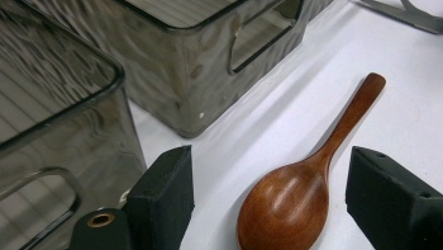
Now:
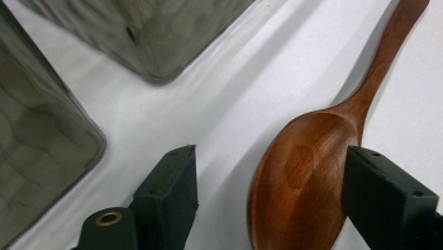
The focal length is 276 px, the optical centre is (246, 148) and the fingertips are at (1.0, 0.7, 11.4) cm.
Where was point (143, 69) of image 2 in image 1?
[178, 125]
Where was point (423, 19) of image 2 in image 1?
[381, 99]
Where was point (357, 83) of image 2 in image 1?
[323, 142]
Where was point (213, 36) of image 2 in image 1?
[229, 104]
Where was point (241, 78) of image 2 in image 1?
[248, 136]
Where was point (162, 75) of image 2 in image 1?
[191, 131]
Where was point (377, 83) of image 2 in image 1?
[337, 142]
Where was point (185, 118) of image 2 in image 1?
[206, 163]
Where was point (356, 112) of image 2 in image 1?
[319, 162]
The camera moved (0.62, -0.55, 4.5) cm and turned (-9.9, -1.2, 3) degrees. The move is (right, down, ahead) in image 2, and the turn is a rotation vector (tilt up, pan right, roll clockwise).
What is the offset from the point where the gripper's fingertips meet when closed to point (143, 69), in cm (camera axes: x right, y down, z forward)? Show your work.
Match in image 1: (178, 125)
Lens distortion: small
Corrected for the turn = (178, 125) rotated by (9.9, 1.2, -3) degrees = (180, 80)
Disparity in x = 180 - 143 = 37 px
Pixels from centre = 180 - 246 = -66 px
Depth = (focal length · move right - pixels from centre · move ahead) / disparity = (276 · 0.62 - (-66) · 4.5) / 37 = (171.12 - (-297)) / 37 = 468.12 / 37 = 12.7 cm
Right of the camera = (x - centre x) · depth / focal length = (143 - 246) · 12.7 / 276 = -4.7 cm
Down from the camera = (y - centre y) · depth / focal length = (69 - 148) · 12.7 / 276 = -3.6 cm
From the fingertips = (right, down, depth) - fingertips = (-4.7, -3.6, 12.7) - (1.0, 0.7, 11.4) = (-5.7, -4.3, 1.3) cm
If I closed now, would that point be between the fingertips? no
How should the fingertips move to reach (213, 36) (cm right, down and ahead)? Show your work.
Match in image 1: (229, 104)
Lens distortion: small
Corrected for the turn = (229, 104) rotated by (9.9, 1.2, -3) degrees = (231, 54)
Disparity in x = 231 - 213 = 18 px
Pixels from centre = 231 - 246 = -15 px
Depth = (focal length · move right - pixels from centre · move ahead) / disparity = (276 · 0.62 - (-15) · 4.5) / 18 = (171.12 - (-67.5)) / 18 = 238.62 / 18 = 13.3 cm
Right of the camera = (x - centre x) · depth / focal length = (213 - 246) · 13.3 / 276 = -1.6 cm
Down from the camera = (y - centre y) · depth / focal length = (36 - 148) · 13.3 / 276 = -5.4 cm
From the fingertips = (right, down, depth) - fingertips = (-1.6, -5.4, 13.3) - (1.0, 0.7, 11.4) = (-2.6, -6.1, 1.9) cm
If I closed now, would that point be between the fingertips? no
